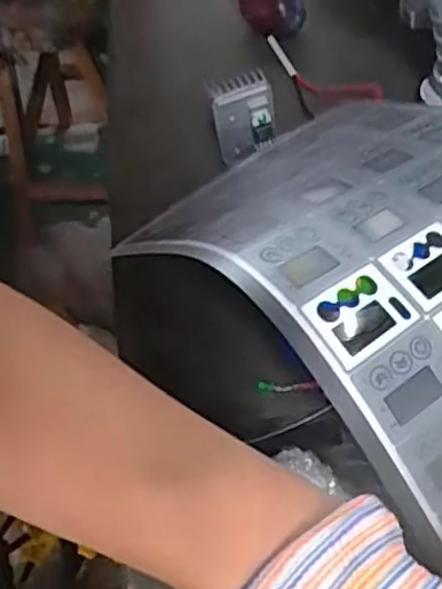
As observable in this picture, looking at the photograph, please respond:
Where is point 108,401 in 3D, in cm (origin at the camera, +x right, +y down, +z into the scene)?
(-3.4, 3.3, 22.1)

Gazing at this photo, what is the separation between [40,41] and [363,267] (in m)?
1.011

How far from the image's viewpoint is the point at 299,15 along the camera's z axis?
1.592 feet

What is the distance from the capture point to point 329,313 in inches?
10.56

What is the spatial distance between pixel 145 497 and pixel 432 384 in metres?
0.126

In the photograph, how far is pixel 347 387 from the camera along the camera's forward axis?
0.261 metres

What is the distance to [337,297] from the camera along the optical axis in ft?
0.899

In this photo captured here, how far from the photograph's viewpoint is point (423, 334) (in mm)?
270

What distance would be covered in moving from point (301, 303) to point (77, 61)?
4.982 ft

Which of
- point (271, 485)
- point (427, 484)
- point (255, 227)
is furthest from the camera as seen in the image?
point (255, 227)

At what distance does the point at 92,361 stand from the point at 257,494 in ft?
0.240

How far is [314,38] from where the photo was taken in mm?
514

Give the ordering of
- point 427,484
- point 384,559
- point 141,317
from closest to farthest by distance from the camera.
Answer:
1. point 384,559
2. point 427,484
3. point 141,317

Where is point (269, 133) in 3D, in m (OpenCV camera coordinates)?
(0.028, -0.088, 0.419)

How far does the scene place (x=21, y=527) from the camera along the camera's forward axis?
100.1 cm

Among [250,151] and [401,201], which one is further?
[250,151]

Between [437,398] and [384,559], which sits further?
[437,398]

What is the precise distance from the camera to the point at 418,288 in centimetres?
28.0

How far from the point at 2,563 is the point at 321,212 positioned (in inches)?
35.22

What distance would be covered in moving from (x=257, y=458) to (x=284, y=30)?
358mm

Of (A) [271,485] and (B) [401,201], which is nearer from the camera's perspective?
(A) [271,485]

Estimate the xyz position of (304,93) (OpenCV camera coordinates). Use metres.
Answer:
(0.052, -0.121, 0.461)

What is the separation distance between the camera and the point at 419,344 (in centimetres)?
26.7
